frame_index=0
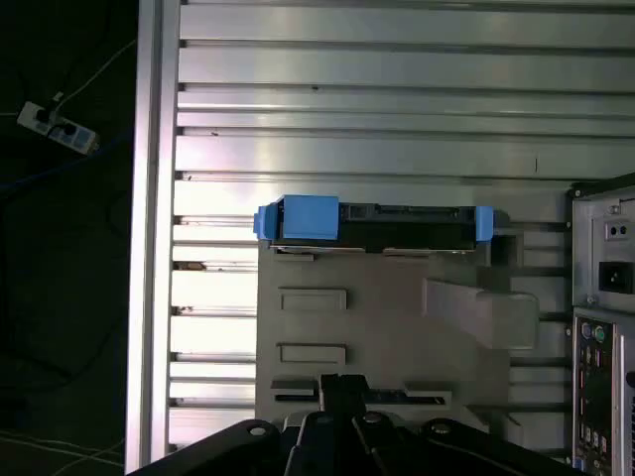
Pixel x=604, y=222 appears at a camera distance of thirty-two centimetres.
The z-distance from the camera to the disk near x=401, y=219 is nineteen centimetres.
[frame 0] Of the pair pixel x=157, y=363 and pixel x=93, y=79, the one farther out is pixel x=93, y=79.
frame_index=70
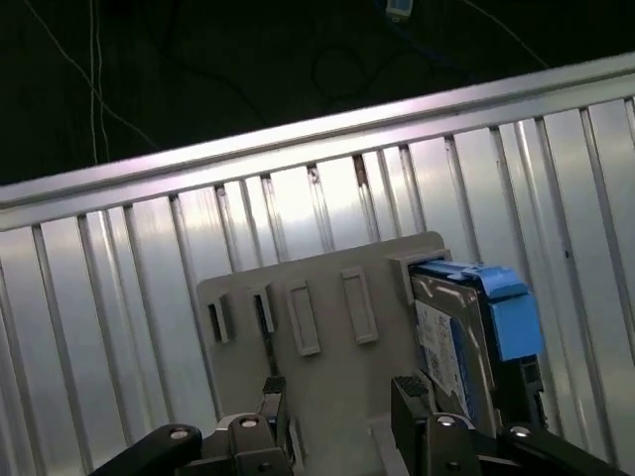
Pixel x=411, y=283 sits twenty-nine centimetres from the camera.
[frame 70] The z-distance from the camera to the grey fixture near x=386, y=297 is thirty-two centimetres.
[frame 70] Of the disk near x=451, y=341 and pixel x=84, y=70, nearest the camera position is the disk near x=451, y=341.
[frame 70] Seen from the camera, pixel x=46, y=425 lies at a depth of thirty-three centimetres.
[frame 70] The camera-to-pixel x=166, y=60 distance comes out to one hundred fifteen centimetres.
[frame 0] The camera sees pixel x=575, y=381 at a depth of thirty-three centimetres.
